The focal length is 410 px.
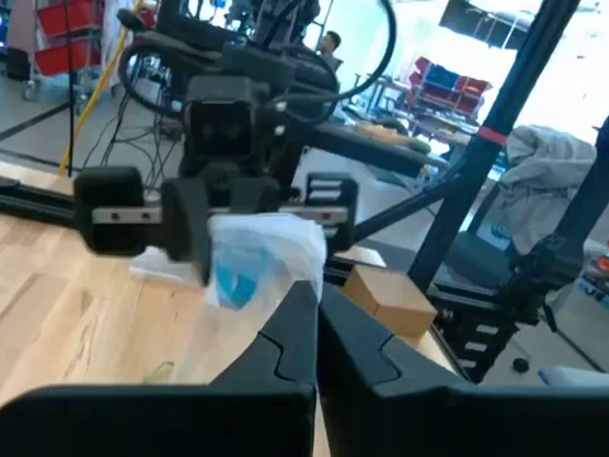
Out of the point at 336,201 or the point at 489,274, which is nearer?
the point at 336,201

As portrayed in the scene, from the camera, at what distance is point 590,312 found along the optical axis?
319.8 centimetres

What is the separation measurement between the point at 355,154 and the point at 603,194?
0.503 m

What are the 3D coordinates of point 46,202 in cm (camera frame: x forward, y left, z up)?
(61.4, 40.5, 4.1)

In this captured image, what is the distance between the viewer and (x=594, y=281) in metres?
3.504

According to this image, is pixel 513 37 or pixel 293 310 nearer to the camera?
pixel 293 310

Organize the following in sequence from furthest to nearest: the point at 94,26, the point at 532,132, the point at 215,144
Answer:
the point at 94,26
the point at 532,132
the point at 215,144

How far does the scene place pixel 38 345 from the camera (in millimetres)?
391

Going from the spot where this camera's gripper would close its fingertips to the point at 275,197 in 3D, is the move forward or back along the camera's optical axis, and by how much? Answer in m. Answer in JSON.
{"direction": "forward", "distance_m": 0.161}

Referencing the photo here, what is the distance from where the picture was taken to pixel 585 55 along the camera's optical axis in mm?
3804

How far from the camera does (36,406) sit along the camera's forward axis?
0.033 m

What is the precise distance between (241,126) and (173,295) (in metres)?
0.335

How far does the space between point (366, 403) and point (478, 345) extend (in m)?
0.850

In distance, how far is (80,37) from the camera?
326.7 cm

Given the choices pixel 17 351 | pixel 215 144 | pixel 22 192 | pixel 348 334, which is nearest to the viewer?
pixel 348 334

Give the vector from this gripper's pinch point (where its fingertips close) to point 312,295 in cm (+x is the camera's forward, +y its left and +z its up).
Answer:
(-1.5, 0.1, 0.5)

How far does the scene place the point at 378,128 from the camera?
113.6 cm

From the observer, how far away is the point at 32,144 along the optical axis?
270.1 centimetres

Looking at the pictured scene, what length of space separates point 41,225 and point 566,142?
2.282 m

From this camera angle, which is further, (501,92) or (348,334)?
(501,92)

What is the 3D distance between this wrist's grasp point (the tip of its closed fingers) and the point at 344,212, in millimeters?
179

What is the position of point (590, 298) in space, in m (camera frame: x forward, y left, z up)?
(3.506, -2.339, -0.579)

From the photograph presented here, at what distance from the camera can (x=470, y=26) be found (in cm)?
414.6

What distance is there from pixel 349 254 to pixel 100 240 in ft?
1.981

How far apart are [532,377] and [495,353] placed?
61.34 inches

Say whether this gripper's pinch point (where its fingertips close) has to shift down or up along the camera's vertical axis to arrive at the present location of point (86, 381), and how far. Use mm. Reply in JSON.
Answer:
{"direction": "down", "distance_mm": 126}

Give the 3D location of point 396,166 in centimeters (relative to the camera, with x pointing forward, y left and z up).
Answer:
(105.1, -22.8, 15.4)
